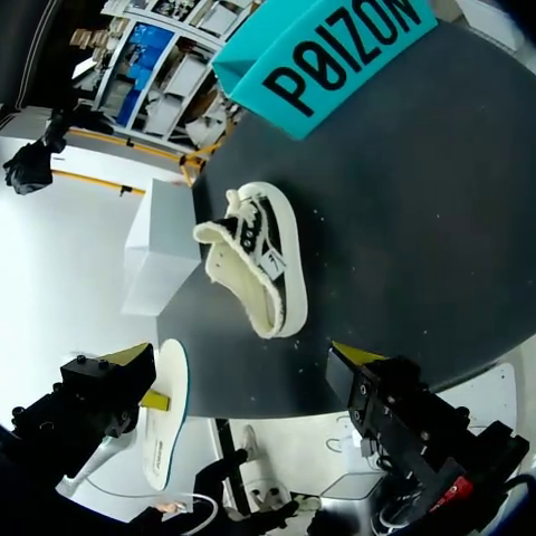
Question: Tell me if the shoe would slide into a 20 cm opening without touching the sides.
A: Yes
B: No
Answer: A

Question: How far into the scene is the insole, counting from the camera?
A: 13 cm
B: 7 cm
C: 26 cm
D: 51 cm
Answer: C

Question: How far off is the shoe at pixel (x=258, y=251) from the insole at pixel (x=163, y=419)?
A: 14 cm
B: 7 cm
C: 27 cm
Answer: C

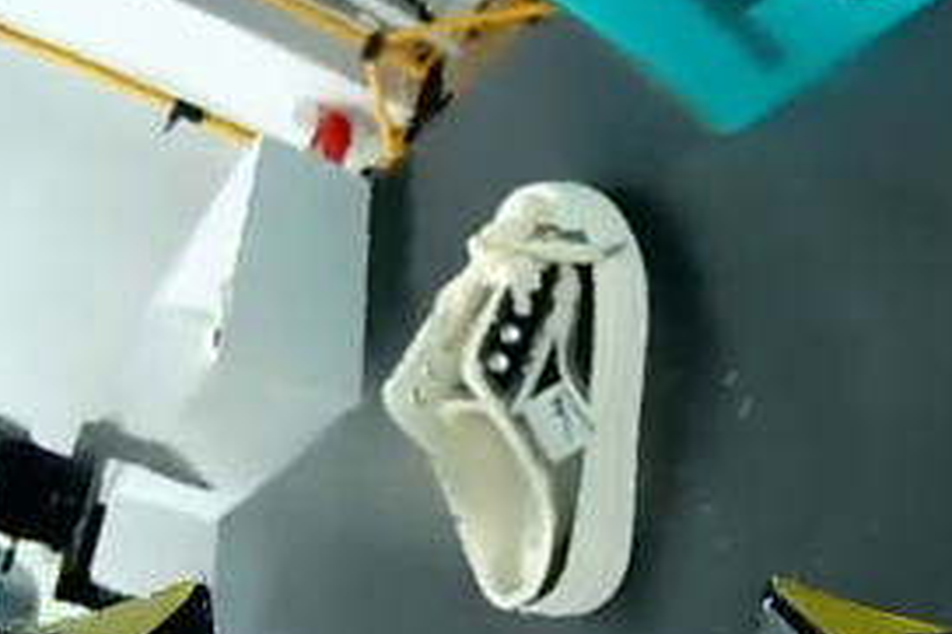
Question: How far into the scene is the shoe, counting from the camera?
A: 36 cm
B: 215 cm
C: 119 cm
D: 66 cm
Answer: A

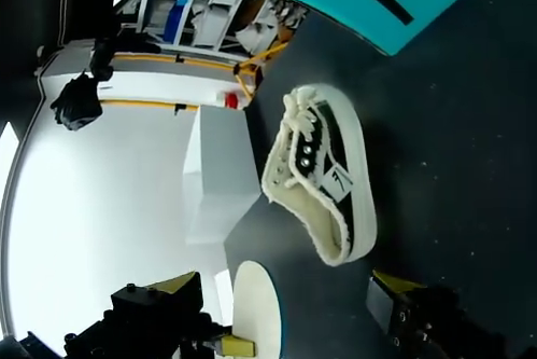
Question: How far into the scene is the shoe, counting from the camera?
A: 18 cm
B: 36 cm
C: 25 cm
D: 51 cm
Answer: C

